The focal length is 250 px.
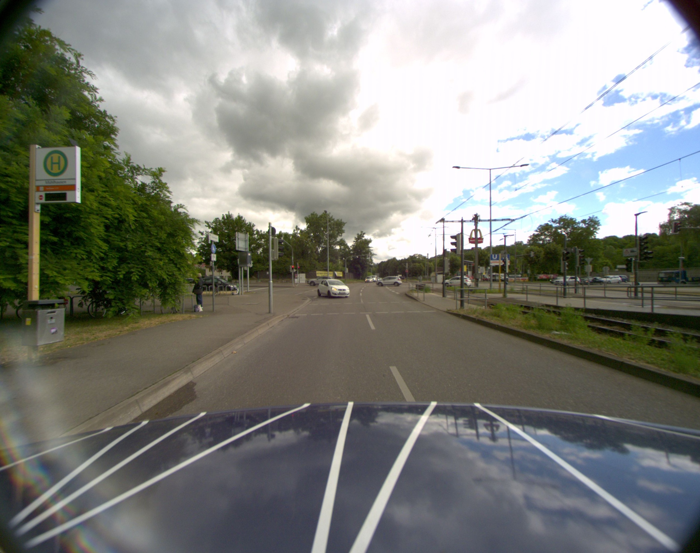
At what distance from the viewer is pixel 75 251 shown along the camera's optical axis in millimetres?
6207

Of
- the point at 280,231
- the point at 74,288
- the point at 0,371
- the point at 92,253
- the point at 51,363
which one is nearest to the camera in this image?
the point at 0,371

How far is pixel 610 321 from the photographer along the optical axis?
9.25 m

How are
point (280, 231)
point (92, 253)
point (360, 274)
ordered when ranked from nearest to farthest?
point (92, 253)
point (280, 231)
point (360, 274)

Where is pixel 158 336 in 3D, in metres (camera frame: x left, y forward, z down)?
(5.05, 6.43, 1.50)

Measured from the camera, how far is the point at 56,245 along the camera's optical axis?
18.1ft

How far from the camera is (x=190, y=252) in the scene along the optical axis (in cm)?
911

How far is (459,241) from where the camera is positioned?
1059 centimetres

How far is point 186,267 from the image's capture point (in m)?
9.13

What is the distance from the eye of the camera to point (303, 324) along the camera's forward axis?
362 inches

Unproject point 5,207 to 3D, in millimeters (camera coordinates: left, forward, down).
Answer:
(5954, 4233, -1229)

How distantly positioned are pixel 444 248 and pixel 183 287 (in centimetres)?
1445

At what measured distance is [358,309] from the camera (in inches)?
511

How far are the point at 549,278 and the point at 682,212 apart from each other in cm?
2266

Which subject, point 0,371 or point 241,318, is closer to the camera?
point 0,371

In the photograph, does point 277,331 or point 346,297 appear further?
point 346,297

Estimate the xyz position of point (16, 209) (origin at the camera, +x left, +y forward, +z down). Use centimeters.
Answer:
(604, 442, -125)

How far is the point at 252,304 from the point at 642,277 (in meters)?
89.6

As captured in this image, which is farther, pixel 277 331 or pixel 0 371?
pixel 277 331

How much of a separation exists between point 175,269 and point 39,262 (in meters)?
3.67

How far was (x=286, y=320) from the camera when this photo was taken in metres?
10.0

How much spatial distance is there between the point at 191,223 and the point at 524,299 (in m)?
19.4

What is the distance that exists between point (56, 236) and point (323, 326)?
683 cm
